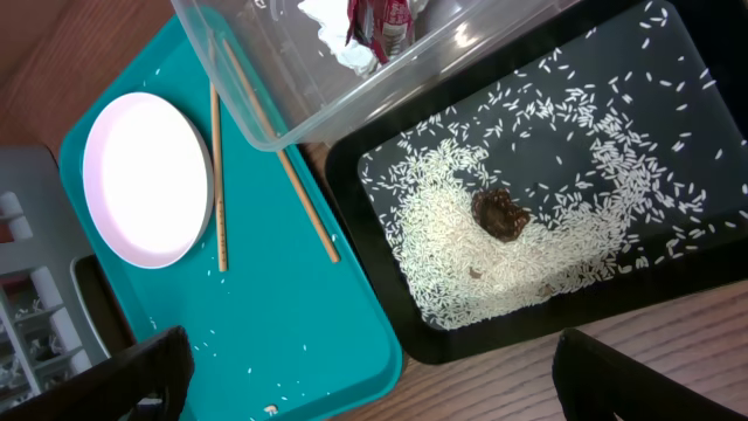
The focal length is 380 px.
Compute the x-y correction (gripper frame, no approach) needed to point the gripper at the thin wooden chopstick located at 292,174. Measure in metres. left by 0.07 metres; down by 0.05 metres
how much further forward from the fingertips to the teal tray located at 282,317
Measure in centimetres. 23 centimetres
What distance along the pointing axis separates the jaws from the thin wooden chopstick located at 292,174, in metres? 0.26 metres
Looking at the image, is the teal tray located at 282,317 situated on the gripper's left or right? left
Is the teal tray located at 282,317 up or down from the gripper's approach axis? down
